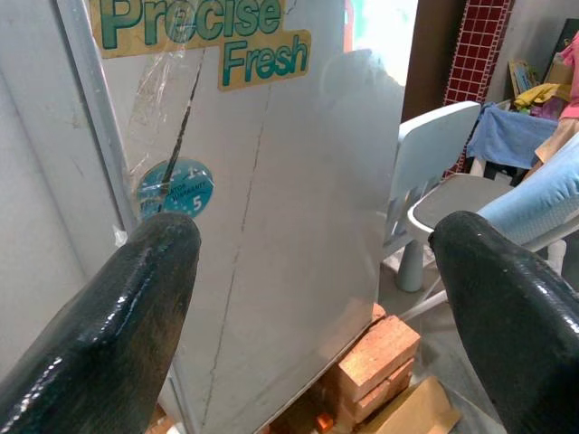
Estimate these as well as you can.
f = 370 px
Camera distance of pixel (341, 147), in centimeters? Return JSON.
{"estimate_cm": 51.5}
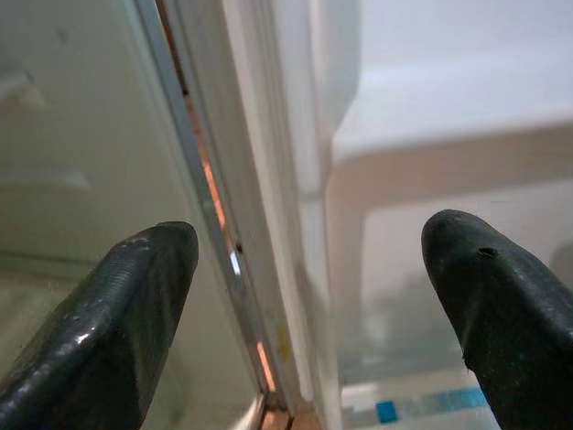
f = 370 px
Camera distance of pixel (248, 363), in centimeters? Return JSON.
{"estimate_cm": 42.1}
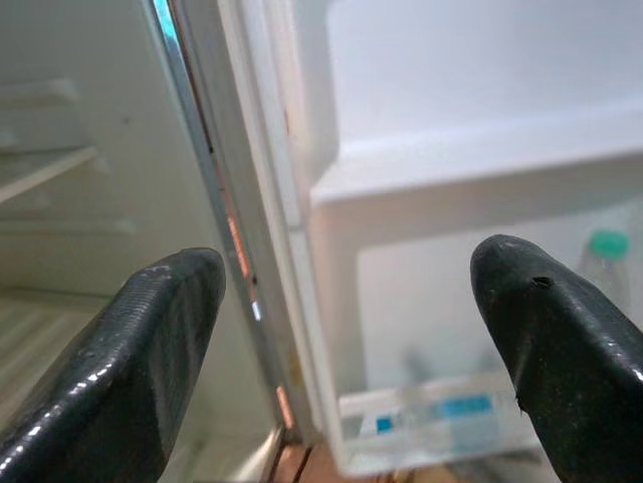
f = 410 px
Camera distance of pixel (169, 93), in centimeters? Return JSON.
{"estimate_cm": 31.6}
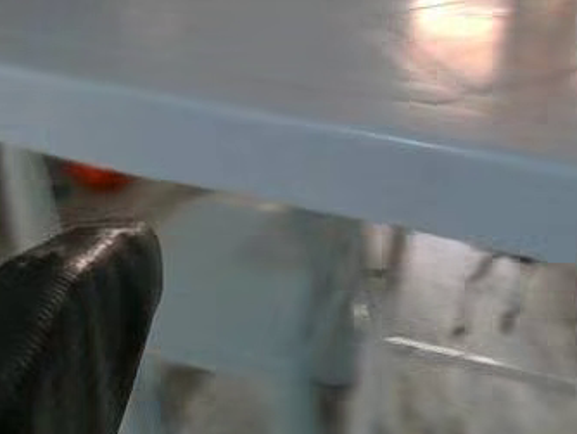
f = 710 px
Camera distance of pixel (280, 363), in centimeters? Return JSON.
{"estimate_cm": 83.7}
